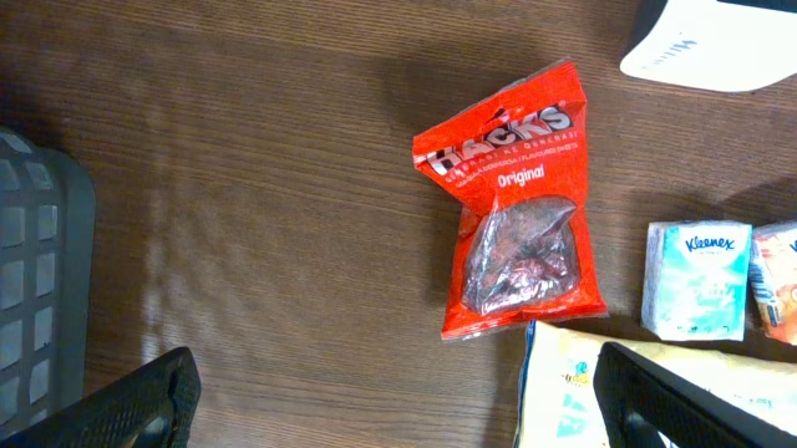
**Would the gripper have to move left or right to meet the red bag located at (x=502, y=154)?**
right

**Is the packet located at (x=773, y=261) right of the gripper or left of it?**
right

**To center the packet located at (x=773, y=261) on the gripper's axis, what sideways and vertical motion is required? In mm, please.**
232 mm right, 57 mm down

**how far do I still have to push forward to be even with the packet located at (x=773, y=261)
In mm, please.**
142 mm

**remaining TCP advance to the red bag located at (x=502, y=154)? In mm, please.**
148 mm

